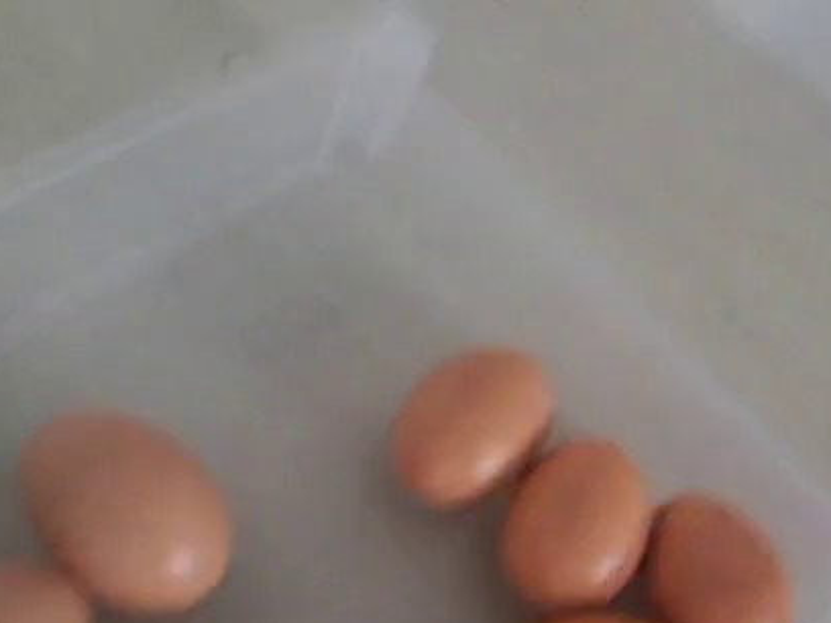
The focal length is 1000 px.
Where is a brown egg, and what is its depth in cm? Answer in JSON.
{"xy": [127, 510], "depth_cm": 23.9}
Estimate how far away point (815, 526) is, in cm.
35.7
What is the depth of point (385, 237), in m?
0.347
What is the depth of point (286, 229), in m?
0.336
